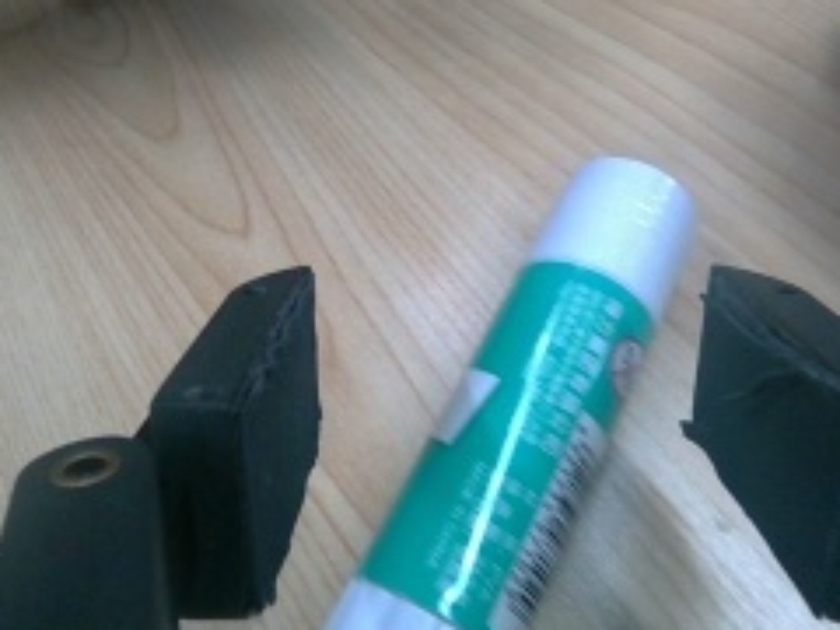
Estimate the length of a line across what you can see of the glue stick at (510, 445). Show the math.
Real span ≈ 2.4 cm
Edges: (446, 413), (590, 485)
Span in the image = √((590 − 446)² + (485 − 413)²) = 161 px
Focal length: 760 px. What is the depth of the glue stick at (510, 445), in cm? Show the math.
Depth = focal length × real span / span in the image = 760 × 2.4 / 161 = 11.3 cm
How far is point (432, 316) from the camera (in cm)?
14.8
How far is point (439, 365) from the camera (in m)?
0.142
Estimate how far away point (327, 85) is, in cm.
19.0
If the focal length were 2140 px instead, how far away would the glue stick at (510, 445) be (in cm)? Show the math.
Depth = focal length × real span / span in the image = 2140 × 2.4 / 161 = 31.9 cm
